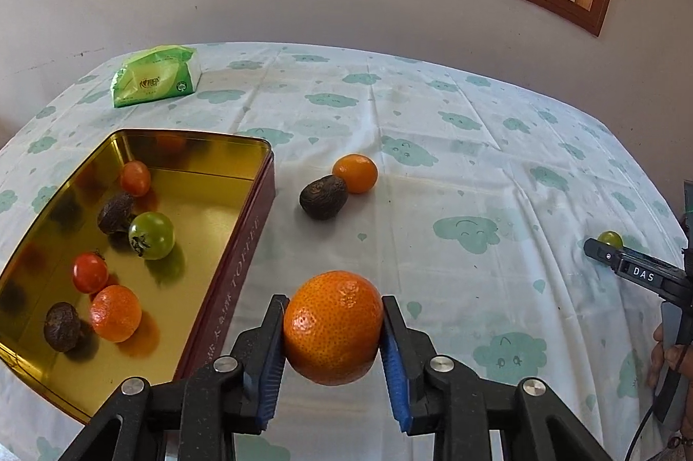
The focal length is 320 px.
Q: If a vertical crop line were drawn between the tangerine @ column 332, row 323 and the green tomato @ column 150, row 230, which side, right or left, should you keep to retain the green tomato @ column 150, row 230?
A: Left
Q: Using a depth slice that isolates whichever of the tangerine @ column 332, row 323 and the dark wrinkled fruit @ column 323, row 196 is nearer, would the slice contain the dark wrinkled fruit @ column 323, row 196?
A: No
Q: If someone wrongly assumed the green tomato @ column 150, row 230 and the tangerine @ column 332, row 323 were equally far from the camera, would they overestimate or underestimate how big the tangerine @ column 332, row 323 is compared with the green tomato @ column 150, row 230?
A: Overestimate
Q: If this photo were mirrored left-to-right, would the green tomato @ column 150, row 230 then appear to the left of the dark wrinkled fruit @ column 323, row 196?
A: No
